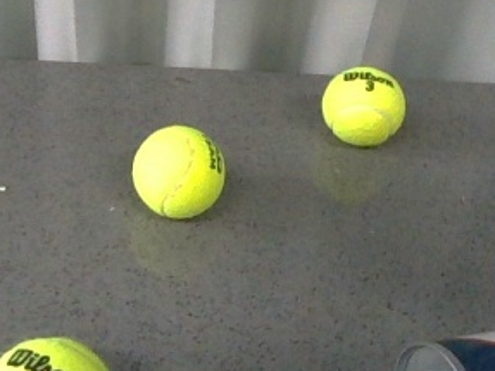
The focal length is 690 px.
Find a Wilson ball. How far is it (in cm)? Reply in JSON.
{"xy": [364, 97], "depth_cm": 57.5}
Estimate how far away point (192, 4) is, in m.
0.676
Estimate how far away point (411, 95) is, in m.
0.692
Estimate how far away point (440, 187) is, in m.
0.565
